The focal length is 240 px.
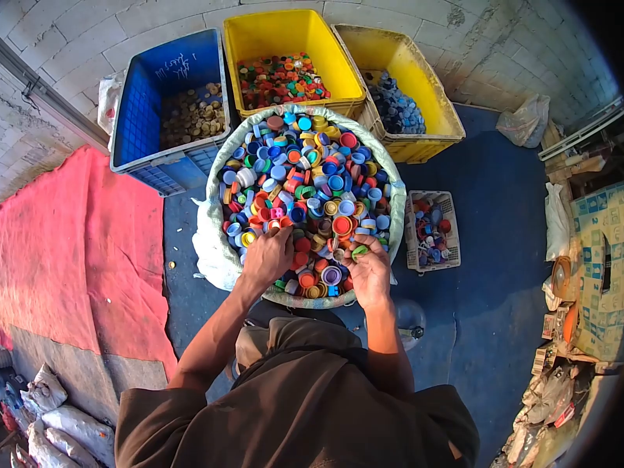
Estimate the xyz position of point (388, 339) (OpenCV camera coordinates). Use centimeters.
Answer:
(14.1, 18.5, 38.1)

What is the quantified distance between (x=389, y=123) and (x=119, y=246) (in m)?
1.728

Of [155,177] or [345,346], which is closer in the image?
[345,346]

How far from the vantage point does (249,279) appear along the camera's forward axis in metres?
0.386

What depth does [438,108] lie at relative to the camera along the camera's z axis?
0.844 metres

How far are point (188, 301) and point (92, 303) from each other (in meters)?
0.871

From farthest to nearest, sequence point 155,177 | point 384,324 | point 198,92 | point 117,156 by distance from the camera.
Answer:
point 198,92
point 155,177
point 117,156
point 384,324

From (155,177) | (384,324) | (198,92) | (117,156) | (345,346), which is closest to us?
(384,324)

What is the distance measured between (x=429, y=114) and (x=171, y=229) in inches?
61.24

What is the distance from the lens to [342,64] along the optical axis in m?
0.728

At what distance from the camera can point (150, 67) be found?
698 millimetres

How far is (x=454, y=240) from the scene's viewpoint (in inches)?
53.39

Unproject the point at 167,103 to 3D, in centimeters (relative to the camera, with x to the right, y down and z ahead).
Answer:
(-70.0, -66.2, 90.1)

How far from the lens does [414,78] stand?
3.004 feet

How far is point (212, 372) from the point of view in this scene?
0.340m

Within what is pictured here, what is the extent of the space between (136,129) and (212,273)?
65.5cm

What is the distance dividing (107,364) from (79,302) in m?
0.547

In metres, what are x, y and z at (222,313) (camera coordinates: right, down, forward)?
(-0.147, 0.135, 0.366)

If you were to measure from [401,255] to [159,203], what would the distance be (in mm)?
1549

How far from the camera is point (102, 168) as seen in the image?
1.212 m

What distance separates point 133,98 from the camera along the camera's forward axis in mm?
626

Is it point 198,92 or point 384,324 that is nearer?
point 384,324
